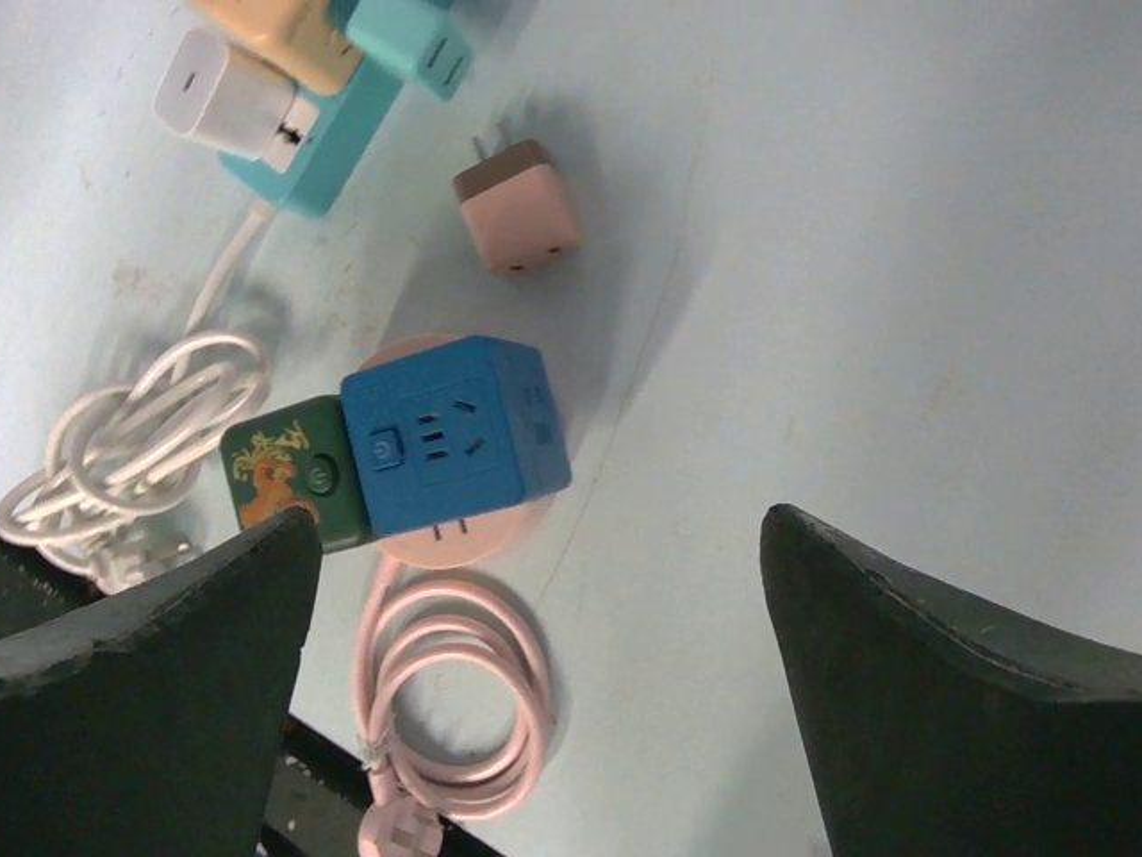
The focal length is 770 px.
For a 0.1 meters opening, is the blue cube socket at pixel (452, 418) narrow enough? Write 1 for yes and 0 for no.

1

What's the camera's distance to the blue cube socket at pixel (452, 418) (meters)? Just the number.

0.259

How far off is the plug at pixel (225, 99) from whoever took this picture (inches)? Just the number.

12.3

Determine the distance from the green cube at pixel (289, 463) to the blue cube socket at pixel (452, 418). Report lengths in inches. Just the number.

2.7

